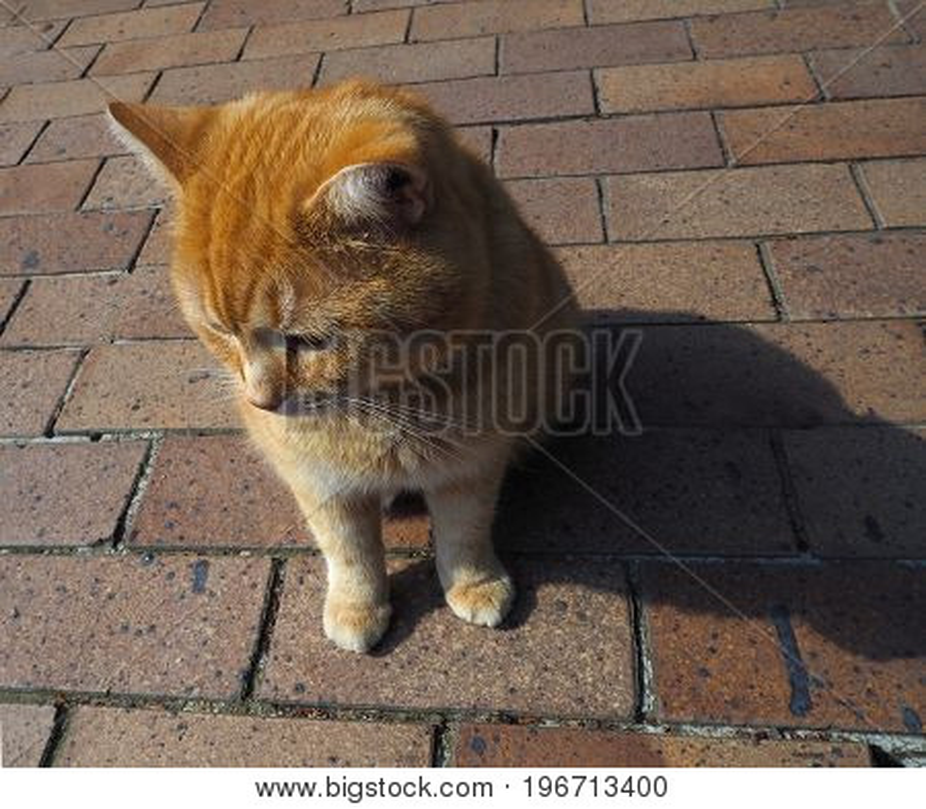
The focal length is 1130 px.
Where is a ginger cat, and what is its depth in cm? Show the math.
Pixel: (352, 283)
Edges: (274, 93), (484, 624)
Size in the image = sqrt((484 - 274)**2 + (624 - 93)**2) = 571 px
Real size ~ 27.1 cm
Depth = focal length * real size / size in the image = 1130 * 27.1 / 571 = 53.6 cm
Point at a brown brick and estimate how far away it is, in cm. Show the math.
Pixel: (638, 750)
Edges: (457, 746), (869, 758)
Size in the image = sqrt((869 - 457)**2 + (758 - 746)**2) = 412 px
Real size ~ 21.4 cm
Depth = focal length * real size / size in the image = 1130 * 21.4 / 412 = 58.7 cm
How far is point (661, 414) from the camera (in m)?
0.734
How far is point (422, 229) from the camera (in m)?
0.510
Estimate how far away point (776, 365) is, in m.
0.748
